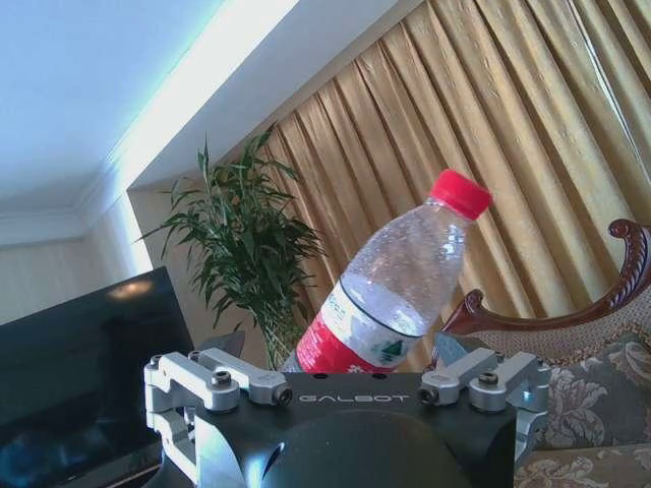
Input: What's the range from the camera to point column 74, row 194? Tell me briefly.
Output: Along the camera's viewing axis, point column 74, row 194 is 295.9cm out.
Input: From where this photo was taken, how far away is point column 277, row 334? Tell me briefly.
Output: The range from the camera to point column 277, row 334 is 210.6cm.
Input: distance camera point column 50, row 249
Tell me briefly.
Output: Along the camera's viewing axis, point column 50, row 249 is 297.8cm out.
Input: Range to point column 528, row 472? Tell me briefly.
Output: The distance from the camera to point column 528, row 472 is 110.3cm.
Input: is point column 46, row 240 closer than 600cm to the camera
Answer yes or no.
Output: Yes.
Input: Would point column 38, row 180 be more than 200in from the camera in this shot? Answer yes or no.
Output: No.
